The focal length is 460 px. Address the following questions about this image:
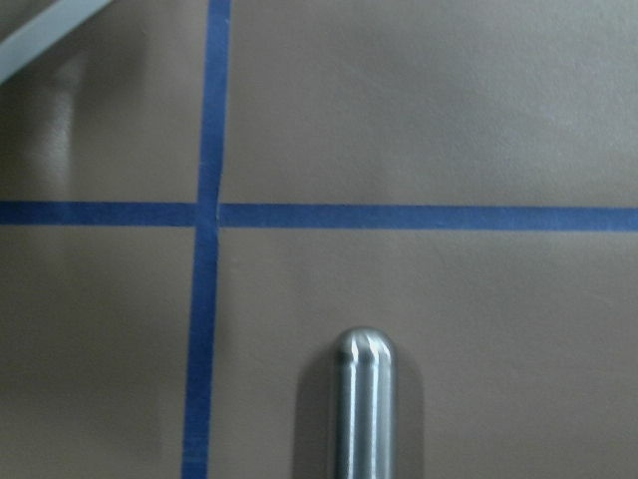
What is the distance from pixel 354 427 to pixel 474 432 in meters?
0.05

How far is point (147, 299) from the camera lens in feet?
0.59

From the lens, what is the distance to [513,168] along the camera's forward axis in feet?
0.61

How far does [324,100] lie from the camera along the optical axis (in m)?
0.19

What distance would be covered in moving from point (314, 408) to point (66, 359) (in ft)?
0.32

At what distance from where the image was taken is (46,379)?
17.6 centimetres

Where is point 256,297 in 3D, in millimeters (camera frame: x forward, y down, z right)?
(179, 21, -24)

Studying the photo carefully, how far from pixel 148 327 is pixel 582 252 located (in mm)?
171

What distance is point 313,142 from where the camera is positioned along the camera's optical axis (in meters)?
0.19

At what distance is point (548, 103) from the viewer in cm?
18.9

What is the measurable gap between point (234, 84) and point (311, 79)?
0.03 m

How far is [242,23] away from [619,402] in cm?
21.1

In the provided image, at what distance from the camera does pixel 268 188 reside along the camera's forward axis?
185 millimetres

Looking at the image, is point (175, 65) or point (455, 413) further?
point (175, 65)

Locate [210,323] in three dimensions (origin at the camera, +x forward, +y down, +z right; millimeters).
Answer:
(178, 31, -42)

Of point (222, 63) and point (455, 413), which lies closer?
point (455, 413)

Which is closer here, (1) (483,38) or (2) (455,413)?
(2) (455,413)

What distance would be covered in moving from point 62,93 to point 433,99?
0.503ft

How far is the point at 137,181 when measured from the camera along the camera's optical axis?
7.33 inches

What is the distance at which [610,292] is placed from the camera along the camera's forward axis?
178mm

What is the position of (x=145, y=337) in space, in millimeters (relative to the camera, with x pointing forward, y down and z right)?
(177, 37, -67)
